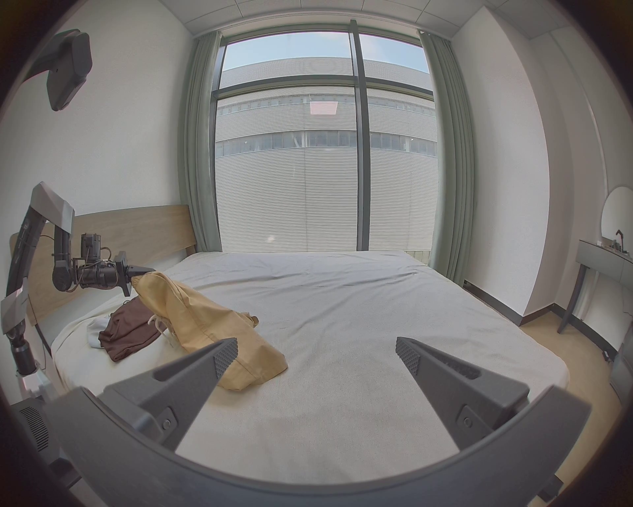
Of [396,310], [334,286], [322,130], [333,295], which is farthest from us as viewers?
[322,130]

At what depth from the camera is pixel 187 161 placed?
4.045ft

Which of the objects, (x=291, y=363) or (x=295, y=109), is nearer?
(x=291, y=363)

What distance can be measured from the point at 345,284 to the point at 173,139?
1.954 meters

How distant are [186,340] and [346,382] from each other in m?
0.398

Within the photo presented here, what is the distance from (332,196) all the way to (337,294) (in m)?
1.039

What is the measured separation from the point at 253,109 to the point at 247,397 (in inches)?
80.11

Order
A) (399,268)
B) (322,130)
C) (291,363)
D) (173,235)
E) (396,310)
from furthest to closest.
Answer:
(322,130) → (173,235) → (399,268) → (396,310) → (291,363)

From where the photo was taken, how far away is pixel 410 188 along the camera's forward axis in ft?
4.515

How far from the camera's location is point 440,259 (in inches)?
54.12

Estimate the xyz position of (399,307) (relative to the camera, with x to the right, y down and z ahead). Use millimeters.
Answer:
(330, 214, 622)

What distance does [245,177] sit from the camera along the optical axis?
4.812 feet

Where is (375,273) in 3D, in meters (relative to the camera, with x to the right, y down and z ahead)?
(0.350, 0.115, 0.975)

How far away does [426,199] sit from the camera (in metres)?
1.389

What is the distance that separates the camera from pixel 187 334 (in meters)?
0.338

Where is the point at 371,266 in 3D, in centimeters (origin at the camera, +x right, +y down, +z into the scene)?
(35.7, 8.5, 108.0)

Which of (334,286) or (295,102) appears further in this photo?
(295,102)

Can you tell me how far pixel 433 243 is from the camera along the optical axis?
1.394 metres

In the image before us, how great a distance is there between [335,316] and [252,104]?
76.42 inches

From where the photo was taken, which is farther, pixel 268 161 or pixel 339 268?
pixel 268 161

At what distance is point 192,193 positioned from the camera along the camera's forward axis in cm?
130.8

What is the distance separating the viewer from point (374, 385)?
0.319m

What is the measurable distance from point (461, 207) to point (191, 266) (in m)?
2.314
